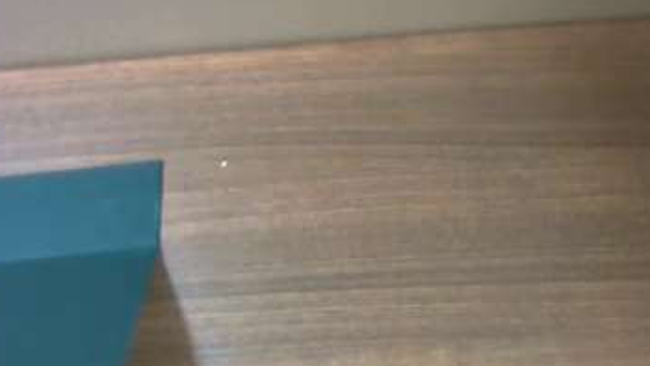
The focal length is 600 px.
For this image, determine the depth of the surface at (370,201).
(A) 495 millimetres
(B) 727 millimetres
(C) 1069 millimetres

A

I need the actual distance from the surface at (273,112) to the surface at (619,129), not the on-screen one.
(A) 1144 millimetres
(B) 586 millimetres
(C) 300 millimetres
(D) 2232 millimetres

C

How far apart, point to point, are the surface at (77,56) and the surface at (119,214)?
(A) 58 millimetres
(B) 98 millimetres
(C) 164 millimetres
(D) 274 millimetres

C

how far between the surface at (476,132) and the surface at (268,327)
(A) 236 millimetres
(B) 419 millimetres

A

